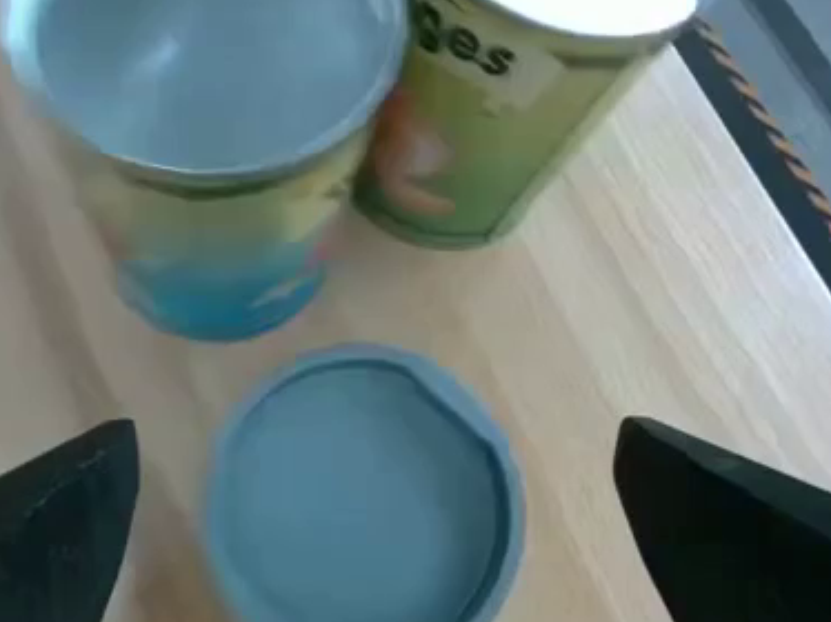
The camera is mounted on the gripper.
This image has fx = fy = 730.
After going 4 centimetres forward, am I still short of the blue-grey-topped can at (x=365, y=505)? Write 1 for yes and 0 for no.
0
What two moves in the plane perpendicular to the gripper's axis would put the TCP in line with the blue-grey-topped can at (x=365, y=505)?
left 0.3 centimetres / down 2.5 centimetres
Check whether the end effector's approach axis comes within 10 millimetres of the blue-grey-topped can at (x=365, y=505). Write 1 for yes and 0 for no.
0
